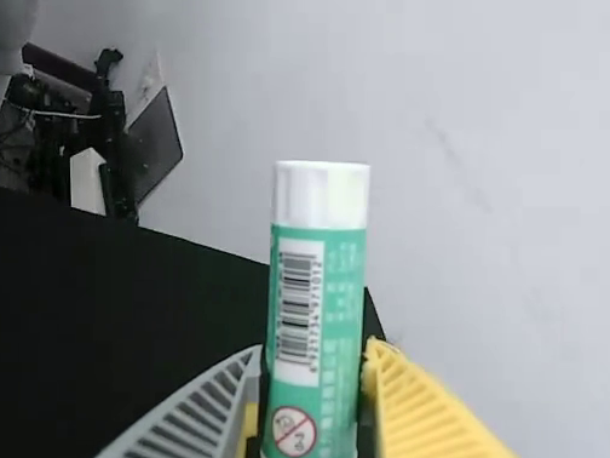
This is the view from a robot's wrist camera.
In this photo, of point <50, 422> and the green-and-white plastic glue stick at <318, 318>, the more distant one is point <50, 422>.
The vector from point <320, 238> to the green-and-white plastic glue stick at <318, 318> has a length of 2.1 centimeters.
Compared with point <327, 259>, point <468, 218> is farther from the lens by 57.8 centimeters.
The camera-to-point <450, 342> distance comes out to 71.3 centimeters.
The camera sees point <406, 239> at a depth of 78.1 centimeters.
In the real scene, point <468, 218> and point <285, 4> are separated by 56.6 centimeters, point to point.
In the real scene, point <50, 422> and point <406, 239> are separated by 50.7 centimeters, point to point.
